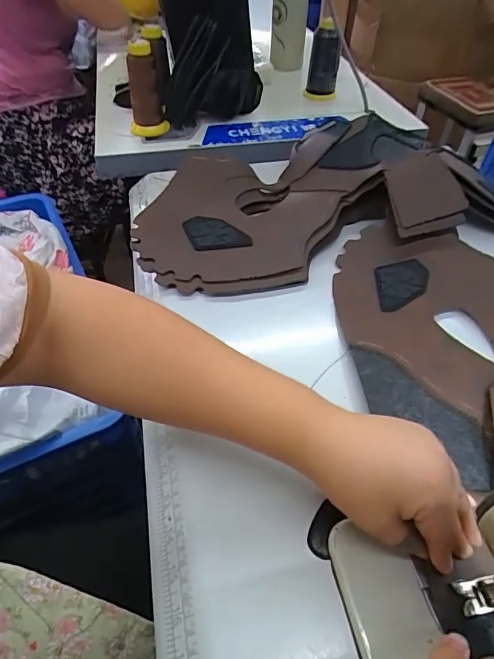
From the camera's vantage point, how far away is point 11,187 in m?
0.99

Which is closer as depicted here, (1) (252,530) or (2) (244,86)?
(1) (252,530)

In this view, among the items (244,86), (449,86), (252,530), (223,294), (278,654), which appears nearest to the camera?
(278,654)

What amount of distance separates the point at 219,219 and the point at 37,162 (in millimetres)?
668

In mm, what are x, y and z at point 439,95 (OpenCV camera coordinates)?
(690, -839, 1533)

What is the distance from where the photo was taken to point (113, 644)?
0.40 metres

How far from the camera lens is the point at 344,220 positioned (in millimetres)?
533

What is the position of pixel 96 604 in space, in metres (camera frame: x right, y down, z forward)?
(-0.146, 0.266, 0.412)

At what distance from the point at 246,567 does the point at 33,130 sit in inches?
39.21

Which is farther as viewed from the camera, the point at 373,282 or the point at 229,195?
the point at 229,195

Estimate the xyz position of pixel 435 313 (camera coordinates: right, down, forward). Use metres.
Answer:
(0.194, -0.017, 0.439)

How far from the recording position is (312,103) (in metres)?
0.76

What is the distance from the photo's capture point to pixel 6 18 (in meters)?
0.84

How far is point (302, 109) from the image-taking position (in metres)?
0.76

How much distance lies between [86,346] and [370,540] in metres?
0.24

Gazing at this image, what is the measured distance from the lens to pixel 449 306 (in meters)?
0.44

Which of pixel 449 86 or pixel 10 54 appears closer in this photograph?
pixel 10 54

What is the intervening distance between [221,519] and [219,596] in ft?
0.16

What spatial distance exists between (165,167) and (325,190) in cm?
23.7

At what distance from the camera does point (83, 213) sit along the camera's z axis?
101.1 centimetres

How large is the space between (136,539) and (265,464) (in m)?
0.41

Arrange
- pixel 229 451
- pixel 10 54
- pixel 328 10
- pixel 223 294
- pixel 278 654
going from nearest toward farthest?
pixel 278 654
pixel 229 451
pixel 223 294
pixel 328 10
pixel 10 54

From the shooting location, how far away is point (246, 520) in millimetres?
315
